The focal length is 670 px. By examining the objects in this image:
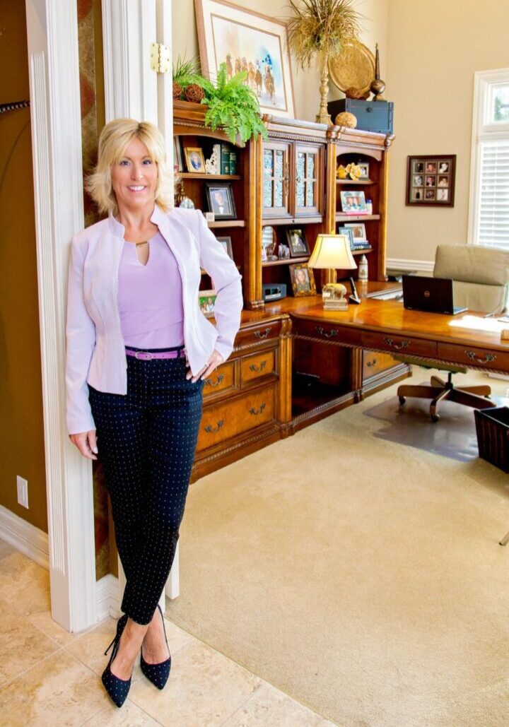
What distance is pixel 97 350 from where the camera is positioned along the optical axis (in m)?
2.01

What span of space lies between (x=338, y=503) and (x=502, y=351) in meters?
1.14

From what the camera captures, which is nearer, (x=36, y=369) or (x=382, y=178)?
(x=36, y=369)

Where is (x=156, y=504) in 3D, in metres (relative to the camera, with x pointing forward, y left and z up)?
(2.02, 0.29, -0.42)

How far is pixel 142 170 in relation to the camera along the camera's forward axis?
1929mm

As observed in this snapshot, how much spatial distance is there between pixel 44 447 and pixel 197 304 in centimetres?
96

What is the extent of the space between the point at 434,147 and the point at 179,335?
4727 mm

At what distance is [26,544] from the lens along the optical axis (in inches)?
112

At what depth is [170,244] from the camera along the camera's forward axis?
6.41ft

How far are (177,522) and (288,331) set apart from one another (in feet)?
7.60

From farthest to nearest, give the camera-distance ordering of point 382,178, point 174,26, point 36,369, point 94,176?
point 382,178, point 174,26, point 36,369, point 94,176

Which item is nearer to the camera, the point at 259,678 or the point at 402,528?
the point at 259,678

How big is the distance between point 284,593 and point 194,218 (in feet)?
4.97

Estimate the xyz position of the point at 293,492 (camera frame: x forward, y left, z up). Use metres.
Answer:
(3.58, -0.21, -0.69)

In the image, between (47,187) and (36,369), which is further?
(36,369)

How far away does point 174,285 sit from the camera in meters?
1.95

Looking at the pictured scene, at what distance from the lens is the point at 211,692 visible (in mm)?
2109

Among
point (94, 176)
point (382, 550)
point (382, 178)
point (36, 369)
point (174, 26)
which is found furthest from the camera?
point (382, 178)

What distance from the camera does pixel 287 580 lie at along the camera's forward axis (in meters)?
2.76

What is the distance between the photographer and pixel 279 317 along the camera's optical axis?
4125mm

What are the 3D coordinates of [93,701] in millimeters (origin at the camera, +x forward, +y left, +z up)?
(2066, 496, -1042)

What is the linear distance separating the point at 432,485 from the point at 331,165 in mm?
2389

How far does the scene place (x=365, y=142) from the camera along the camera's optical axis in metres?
5.15
